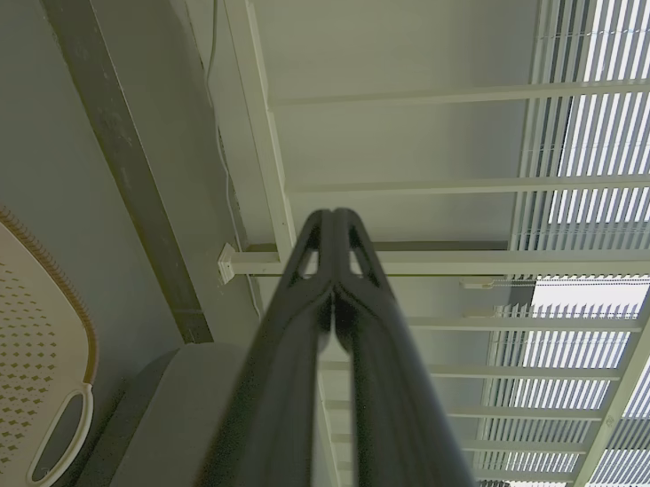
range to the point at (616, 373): 1.160 m
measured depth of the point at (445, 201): 1.140 m
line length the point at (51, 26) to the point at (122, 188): 0.281 m
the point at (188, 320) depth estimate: 0.962 m
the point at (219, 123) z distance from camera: 1.031 m
